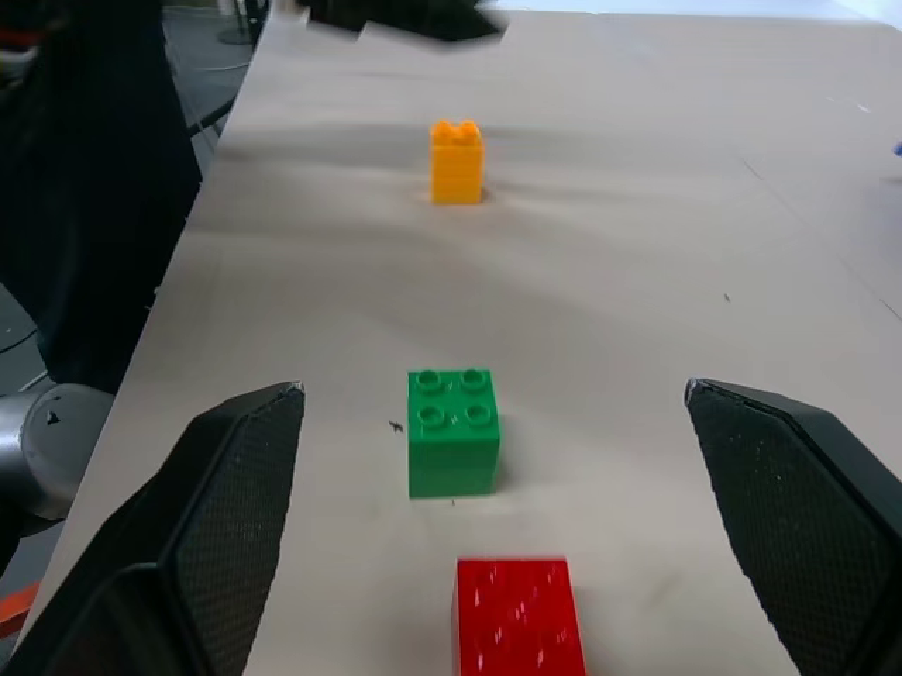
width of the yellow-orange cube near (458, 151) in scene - 2.9 centimetres
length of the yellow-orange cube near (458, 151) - 4.4 centimetres
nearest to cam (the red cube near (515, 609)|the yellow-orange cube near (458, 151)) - the red cube
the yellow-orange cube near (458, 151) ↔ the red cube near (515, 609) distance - 24.5 centimetres
